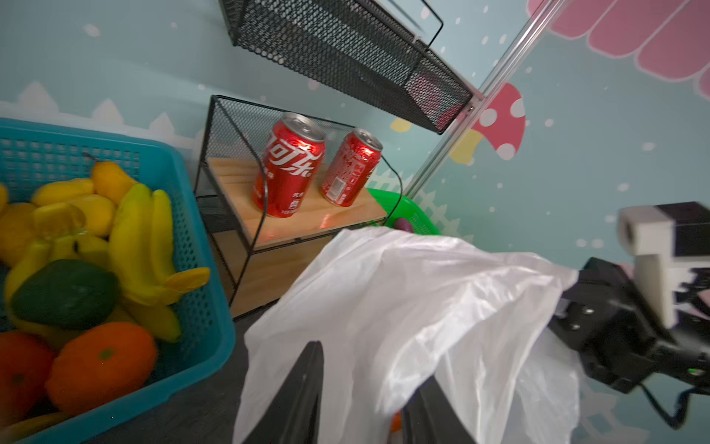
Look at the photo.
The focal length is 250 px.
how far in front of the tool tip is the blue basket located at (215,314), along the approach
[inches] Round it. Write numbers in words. five inches
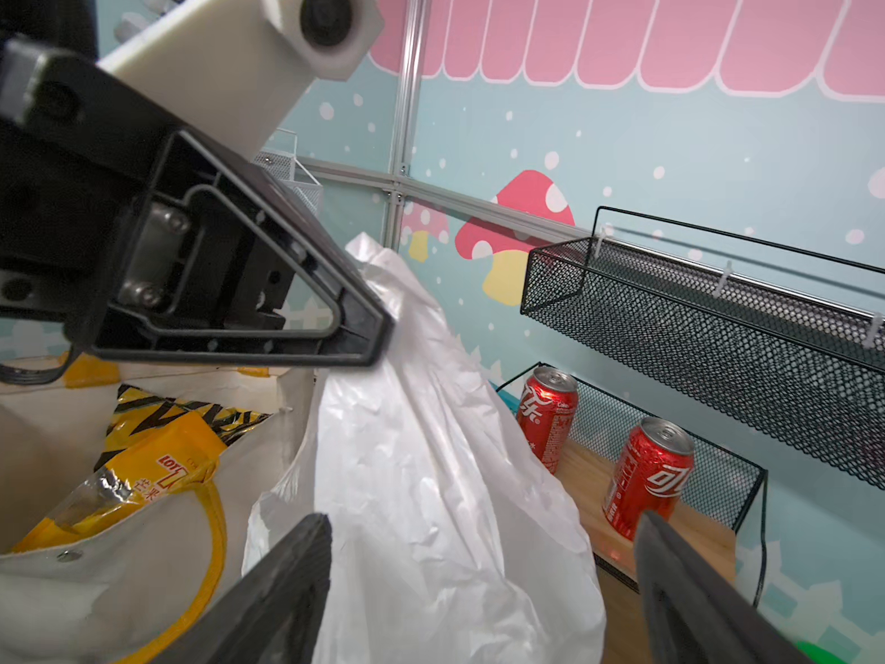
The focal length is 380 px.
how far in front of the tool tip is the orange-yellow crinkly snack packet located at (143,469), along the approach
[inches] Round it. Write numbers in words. eight inches
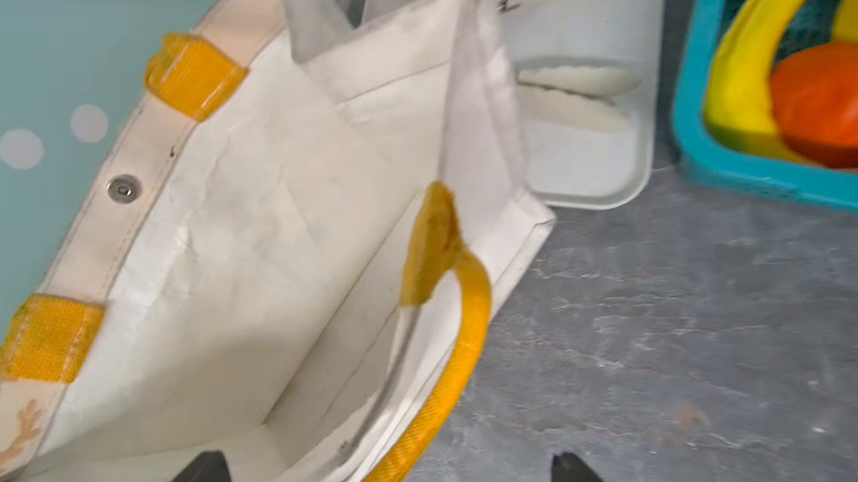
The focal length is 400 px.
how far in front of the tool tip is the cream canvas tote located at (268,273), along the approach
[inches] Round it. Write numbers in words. eight inches
